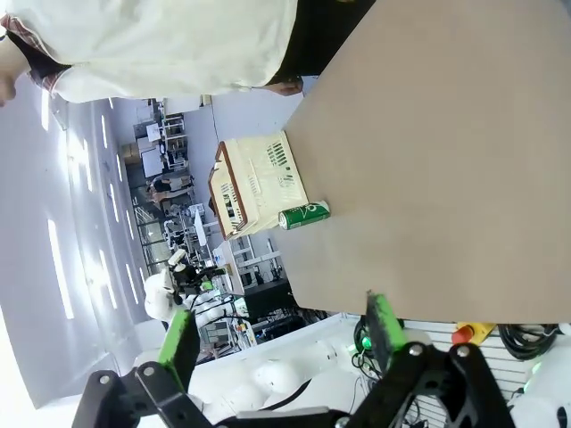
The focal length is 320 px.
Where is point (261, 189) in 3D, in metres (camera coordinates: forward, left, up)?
(0.914, 0.069, 0.087)

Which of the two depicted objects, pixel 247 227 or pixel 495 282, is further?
pixel 247 227

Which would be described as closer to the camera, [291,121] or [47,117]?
[291,121]

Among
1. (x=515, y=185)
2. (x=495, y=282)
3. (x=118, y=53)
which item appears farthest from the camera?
(x=118, y=53)

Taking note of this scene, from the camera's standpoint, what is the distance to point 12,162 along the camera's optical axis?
7.028 ft

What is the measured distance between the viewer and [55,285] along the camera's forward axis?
8.704 ft

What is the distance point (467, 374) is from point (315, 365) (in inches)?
41.38

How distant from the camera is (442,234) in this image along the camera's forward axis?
0.520 m

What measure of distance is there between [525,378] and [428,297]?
0.311m

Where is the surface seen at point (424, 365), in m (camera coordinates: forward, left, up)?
(0.092, -0.045, -0.047)

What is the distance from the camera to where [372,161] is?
0.649 metres

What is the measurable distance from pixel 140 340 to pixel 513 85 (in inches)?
233.44

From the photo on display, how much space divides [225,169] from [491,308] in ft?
3.047

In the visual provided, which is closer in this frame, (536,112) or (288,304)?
(536,112)

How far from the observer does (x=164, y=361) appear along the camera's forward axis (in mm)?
100

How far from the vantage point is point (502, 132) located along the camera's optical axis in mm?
364

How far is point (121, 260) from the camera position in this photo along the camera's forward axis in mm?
4924

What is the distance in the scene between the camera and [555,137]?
0.291m

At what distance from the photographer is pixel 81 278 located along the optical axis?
3446mm

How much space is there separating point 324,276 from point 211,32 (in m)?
0.744

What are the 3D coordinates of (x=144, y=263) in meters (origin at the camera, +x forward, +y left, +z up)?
(5.321, 2.495, -0.766)

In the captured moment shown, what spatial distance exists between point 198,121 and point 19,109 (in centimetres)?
329.8

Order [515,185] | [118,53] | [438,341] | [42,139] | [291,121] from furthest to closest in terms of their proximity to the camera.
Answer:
[42,139], [291,121], [438,341], [118,53], [515,185]
